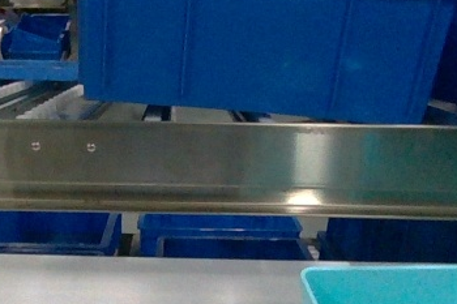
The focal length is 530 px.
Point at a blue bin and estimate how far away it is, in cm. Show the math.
Location: (311, 43)
Edge pixels: (79, 23), (439, 54)
Span in the image = √((439 − 79)² + (54 − 23)²) = 361 px
Actual span ≈ 43.4 cm
Distance from the camera = focal length × actual span ÷ span in the image = 530 × 43.4 ÷ 361 = 63.7 cm
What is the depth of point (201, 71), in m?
0.66
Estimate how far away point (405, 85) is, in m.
0.65
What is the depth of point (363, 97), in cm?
65.4
